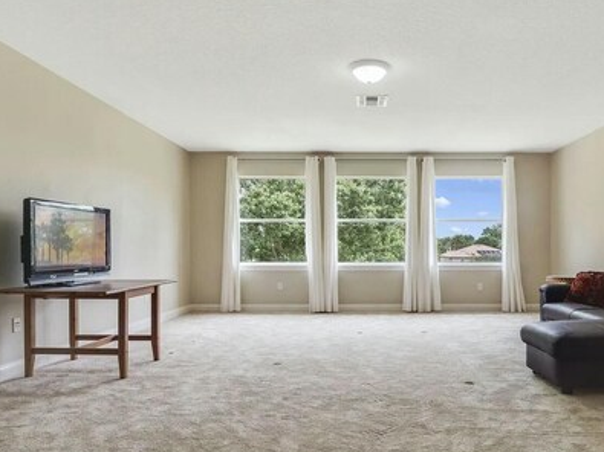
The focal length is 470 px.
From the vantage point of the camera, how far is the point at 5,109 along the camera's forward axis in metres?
4.04

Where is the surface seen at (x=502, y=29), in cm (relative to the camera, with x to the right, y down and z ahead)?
(145, -142, 333)

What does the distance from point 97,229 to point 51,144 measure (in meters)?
0.83

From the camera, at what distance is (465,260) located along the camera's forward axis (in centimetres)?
756

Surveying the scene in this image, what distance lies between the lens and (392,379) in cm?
350

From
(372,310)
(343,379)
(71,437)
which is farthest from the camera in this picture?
(372,310)

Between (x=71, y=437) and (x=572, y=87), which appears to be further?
(x=572, y=87)

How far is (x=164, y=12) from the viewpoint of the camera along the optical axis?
340 cm

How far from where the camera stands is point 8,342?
12.9ft

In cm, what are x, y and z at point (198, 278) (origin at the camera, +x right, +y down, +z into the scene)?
(-167, 89, 800)

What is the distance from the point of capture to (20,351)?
405 cm

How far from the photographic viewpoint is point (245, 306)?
7.84m

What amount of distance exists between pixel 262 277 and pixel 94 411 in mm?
4901

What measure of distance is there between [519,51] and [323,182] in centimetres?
440

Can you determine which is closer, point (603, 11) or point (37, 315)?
point (603, 11)

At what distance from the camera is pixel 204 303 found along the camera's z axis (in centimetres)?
797

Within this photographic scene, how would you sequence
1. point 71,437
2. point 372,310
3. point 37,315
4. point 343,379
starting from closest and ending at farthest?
1. point 71,437
2. point 343,379
3. point 37,315
4. point 372,310

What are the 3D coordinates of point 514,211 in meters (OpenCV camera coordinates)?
(3.47, -0.24, 7.30)

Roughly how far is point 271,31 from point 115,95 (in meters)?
2.33

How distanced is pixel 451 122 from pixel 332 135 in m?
1.66

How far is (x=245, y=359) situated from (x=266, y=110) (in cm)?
284

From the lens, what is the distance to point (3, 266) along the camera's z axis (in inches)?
154

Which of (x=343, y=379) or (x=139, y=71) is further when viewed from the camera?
(x=139, y=71)
